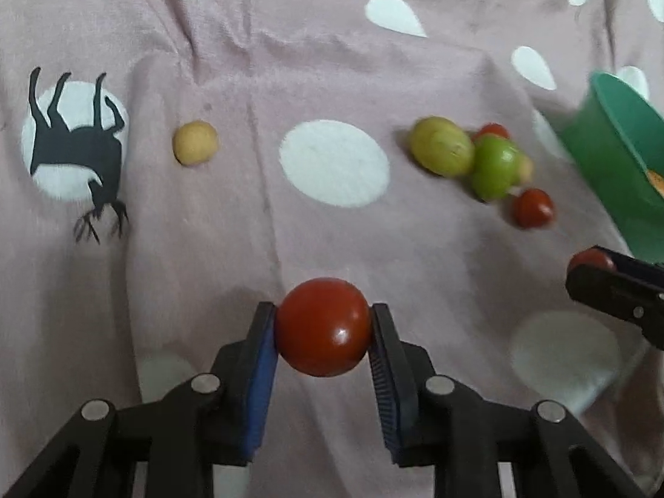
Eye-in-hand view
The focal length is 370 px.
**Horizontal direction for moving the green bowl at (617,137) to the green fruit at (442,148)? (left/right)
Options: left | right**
left

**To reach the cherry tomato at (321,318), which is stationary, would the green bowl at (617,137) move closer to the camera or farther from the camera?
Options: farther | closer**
closer

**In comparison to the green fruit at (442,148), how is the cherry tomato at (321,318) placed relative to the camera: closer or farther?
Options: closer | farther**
closer

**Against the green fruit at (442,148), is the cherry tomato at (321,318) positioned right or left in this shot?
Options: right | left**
left

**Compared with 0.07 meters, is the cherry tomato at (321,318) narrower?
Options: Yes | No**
Yes

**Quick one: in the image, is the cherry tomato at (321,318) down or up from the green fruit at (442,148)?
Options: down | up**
down

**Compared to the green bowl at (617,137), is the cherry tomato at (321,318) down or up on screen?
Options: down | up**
down

